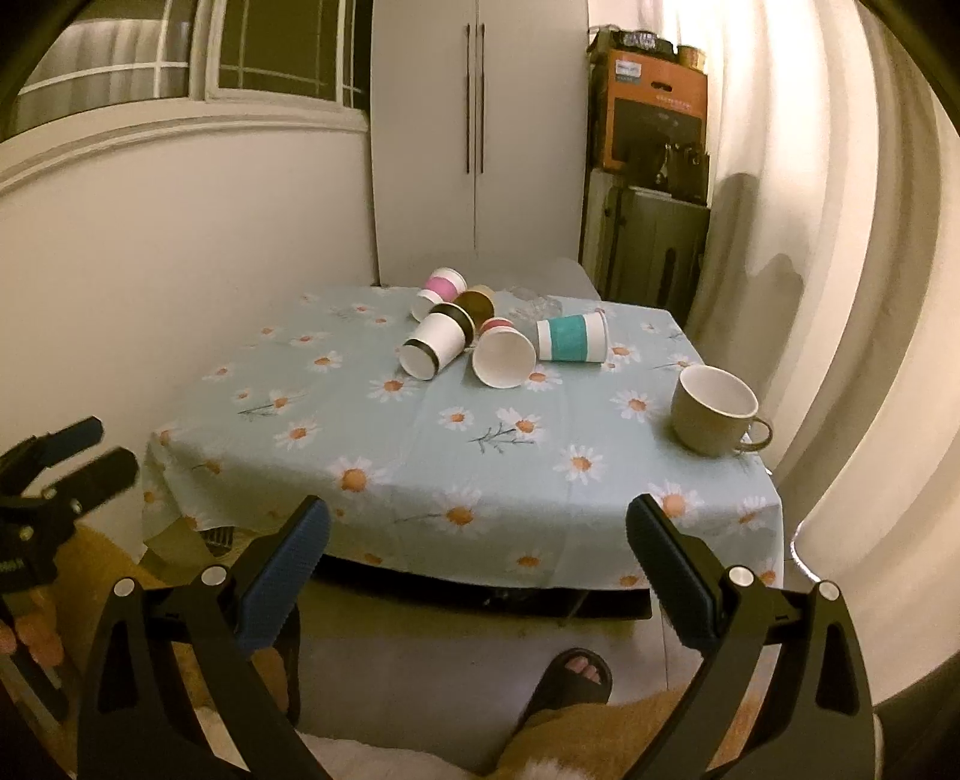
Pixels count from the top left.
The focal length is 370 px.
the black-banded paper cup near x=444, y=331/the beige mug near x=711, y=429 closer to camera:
the beige mug
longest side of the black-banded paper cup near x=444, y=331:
11.1 cm
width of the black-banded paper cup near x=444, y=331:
6.2 cm
